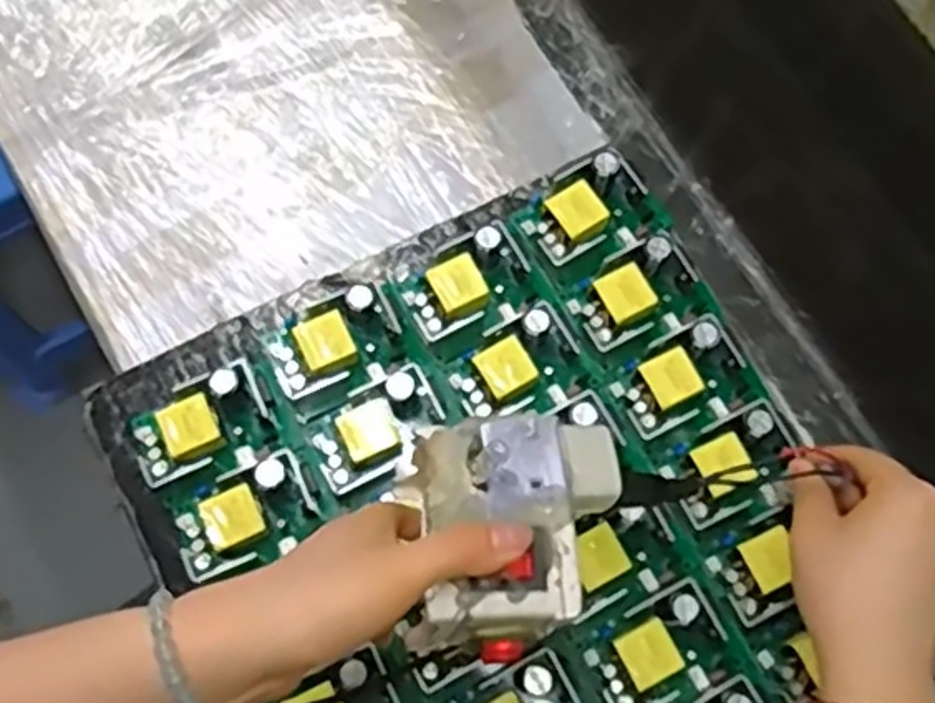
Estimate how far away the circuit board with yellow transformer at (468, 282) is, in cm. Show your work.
Edges: (415, 328), (523, 254)
Actual span ≈ 7.8 cm
Apparent span = √((523 - 415)² + (328 - 254)²) = 131 px
Focal length ≈ 940 px
Depth = focal length · actual span / apparent span = 940 · 7.8 / 131 = 56.0 cm
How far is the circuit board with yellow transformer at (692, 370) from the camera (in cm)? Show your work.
Edges: (625, 416), (736, 346)
Actual span ≈ 7.6 cm
Apparent span = √((736 - 625)² + (416 - 346)²) = 131 px
Depth = focal length · actual span / apparent span = 940 · 7.6 / 131 = 54.5 cm
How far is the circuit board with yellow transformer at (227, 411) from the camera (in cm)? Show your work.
Edges: (136, 460), (266, 402)
Actual span ≈ 8.0 cm
Apparent span = √((266 - 136)² + (460 - 402)²) = 142 px
Depth = focal length · actual span / apparent span = 940 · 8.0 / 142 = 53.0 cm
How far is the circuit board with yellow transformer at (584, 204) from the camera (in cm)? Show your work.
Edges: (534, 251), (646, 188)
Actual span ≈ 7.8 cm
Apparent span = √((646 - 534)² + (251 - 188)²) = 129 px
Depth = focal length · actual span / apparent span = 940 · 7.8 / 129 = 56.8 cm
